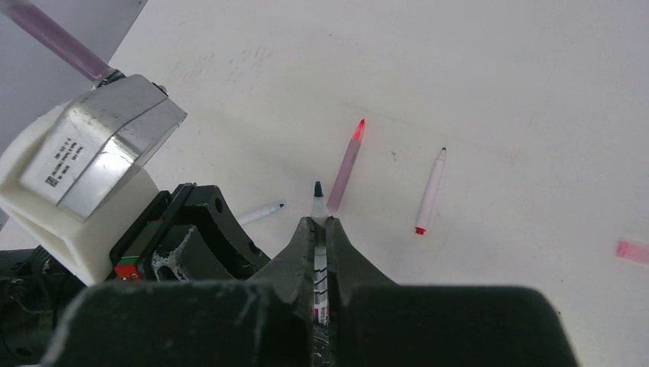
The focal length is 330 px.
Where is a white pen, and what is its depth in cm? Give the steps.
Location: (438, 166)
Edge pixels: (419, 234), (443, 147)
Size in the image = √((443 - 419)² + (234 - 147)²) = 90 px
True size ≈ 8.6 cm
Distance = focal length · true size / size in the image = 330 · 8.6 / 90 = 31.5 cm
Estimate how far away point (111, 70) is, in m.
0.133
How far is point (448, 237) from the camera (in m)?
0.292
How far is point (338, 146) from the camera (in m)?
0.352
